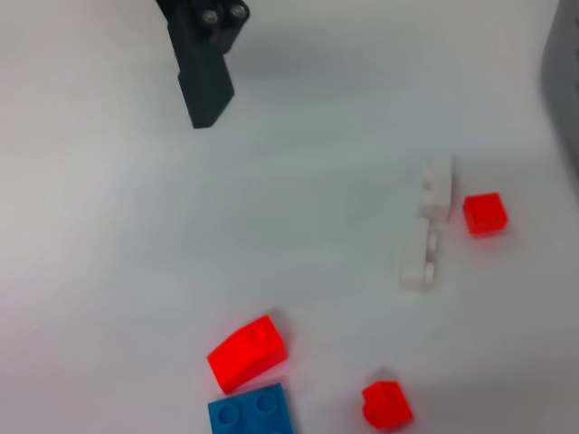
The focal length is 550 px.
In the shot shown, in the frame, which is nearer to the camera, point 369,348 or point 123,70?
point 369,348

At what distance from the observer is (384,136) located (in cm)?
30.1

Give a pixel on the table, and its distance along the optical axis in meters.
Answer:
[108,272], 0.271 meters

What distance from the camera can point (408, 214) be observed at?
0.887 ft

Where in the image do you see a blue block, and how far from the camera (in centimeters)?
(251, 412), 21.9 centimeters

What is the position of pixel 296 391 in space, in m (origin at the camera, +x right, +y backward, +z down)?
(0.001, -0.231, 0.071)

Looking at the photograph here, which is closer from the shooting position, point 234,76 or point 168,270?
point 168,270

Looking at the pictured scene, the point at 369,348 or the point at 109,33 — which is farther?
the point at 109,33

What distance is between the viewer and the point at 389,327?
241 mm

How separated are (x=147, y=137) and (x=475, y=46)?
201 millimetres

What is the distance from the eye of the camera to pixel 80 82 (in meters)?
0.35

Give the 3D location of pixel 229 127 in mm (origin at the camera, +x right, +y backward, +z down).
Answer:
(-38, -316, -54)

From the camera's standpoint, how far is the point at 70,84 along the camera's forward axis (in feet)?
1.14

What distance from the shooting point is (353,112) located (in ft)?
1.02

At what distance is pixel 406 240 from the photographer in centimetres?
26.1

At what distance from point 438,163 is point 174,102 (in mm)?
160

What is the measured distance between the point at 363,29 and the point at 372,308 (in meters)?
0.19

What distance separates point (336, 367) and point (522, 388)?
0.245 ft

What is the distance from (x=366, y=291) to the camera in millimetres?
252
